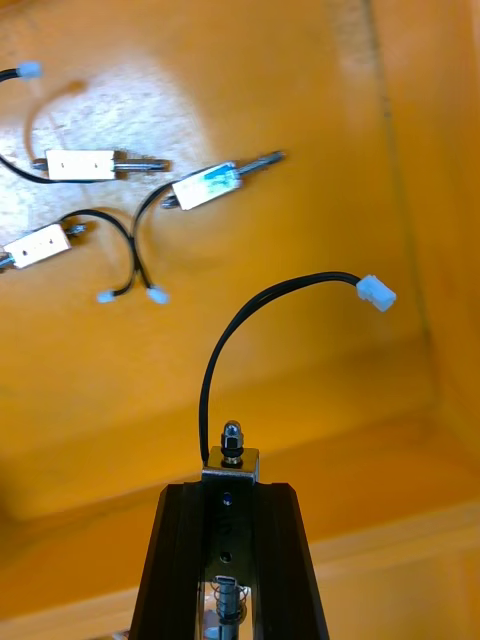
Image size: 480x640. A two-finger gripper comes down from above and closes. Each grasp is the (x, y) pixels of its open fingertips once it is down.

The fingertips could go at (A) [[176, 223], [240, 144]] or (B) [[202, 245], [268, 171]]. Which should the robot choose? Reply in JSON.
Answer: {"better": "A", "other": "slips"}

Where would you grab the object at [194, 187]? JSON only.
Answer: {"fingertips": [[192, 148], [220, 219]]}

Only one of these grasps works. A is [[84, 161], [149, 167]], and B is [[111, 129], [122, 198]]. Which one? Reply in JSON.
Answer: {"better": "B", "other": "too_narrow"}

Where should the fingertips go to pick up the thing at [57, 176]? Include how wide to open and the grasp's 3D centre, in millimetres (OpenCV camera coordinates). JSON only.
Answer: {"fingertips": [[107, 127], [114, 202]], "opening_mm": 35, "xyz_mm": [-57, -70, 189]}

